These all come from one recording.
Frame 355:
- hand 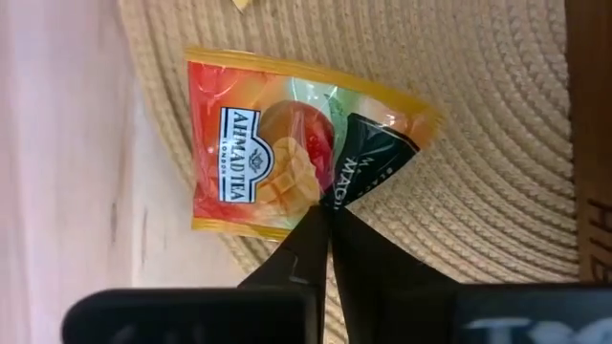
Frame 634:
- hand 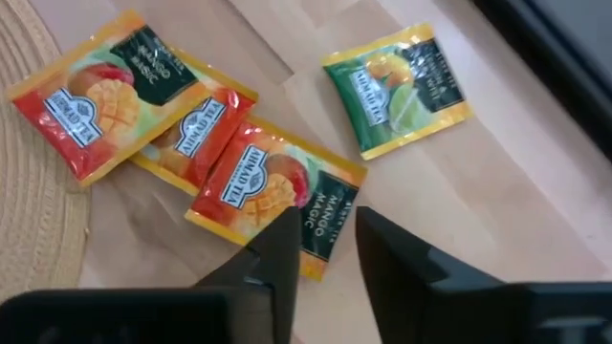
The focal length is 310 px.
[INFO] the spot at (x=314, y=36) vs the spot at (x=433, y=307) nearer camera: The spot at (x=433, y=307).
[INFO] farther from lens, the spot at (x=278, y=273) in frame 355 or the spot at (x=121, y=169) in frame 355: The spot at (x=121, y=169) in frame 355.
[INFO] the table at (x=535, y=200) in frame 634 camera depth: 18.8 centimetres.
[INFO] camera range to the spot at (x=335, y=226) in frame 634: 16.6 centimetres.
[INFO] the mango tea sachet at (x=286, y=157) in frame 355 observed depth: 10.3 centimetres.
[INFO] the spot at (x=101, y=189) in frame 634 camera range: 15.6 centimetres.
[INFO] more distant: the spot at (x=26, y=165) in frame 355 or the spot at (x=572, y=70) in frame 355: The spot at (x=26, y=165) in frame 355.
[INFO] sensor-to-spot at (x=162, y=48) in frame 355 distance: 10.5 centimetres.
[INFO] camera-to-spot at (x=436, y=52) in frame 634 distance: 18.9 centimetres.
